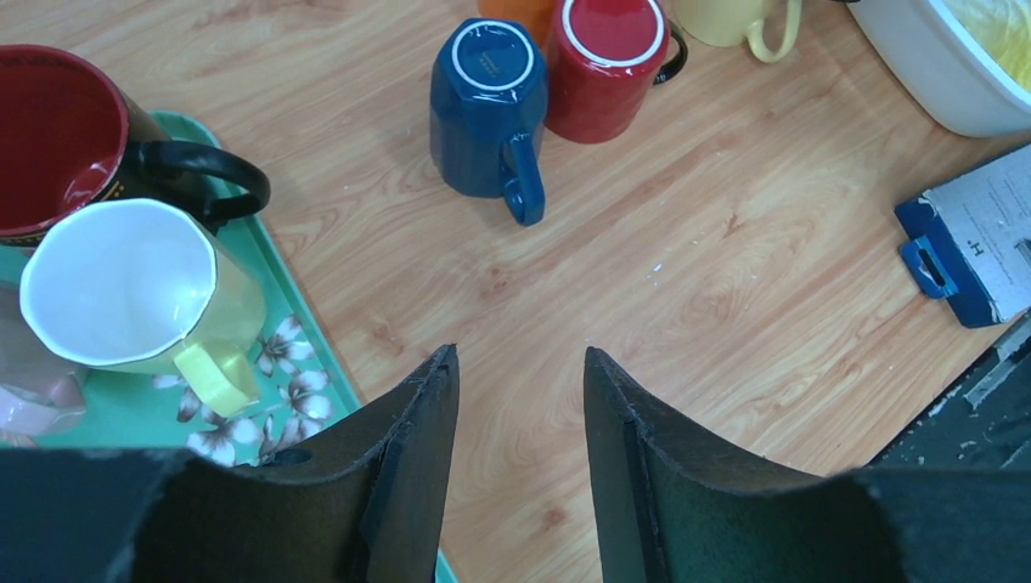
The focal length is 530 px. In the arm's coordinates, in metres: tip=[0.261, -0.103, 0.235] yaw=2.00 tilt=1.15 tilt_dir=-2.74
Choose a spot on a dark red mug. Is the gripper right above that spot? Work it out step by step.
Dark red mug: at (610, 33)
Going straight down, the gripper lands at: (493, 404)
Gap right in the image: about 0.069 m
Gap up in the image: about 0.238 m
Image right, in the arm's axes = (cos(yaw), sin(yaw)) = (cos(2.00), sin(2.00)) = (-0.416, 0.909)
Image up, in the arm's axes = (-sin(yaw), cos(yaw)) = (-0.909, -0.416)
Move = gap right * image right + gap up * image up = 0.069 * (-0.416, 0.909) + 0.238 * (-0.909, -0.416) = (-0.245, -0.036) m
Target = tip + move = (0.261, -0.103) + (-0.245, -0.036) = (0.016, -0.139) m
Distance to move = sqrt((-0.245)^2 + (-0.036)^2) = 0.248 m
Lined up (within 0.02 m)? 0.248 >= 0.02, so no
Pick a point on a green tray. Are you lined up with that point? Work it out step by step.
Green tray: at (145, 413)
Going straight down, the gripper lands at: (493, 404)
Gap right in the image: about -0.224 m
Gap up in the image: about -0.012 m
Image right, in the arm's axes = (cos(yaw), sin(yaw)) = (cos(2.00), sin(2.00)) = (-0.416, 0.909)
Image up, in the arm's axes = (-sin(yaw), cos(yaw)) = (-0.909, -0.416)
Move = gap right * image right + gap up * image up = -0.224 * (-0.416, 0.909) + (-0.012) * (-0.909, -0.416) = (0.104, -0.199) m
Target = tip + move = (0.261, -0.103) + (0.104, -0.199) = (0.365, -0.302) m
Distance to move = sqrt(0.104^2 + (-0.199)^2) = 0.225 m
Lined up (within 0.02 m)? 0.225 >= 0.02, so no
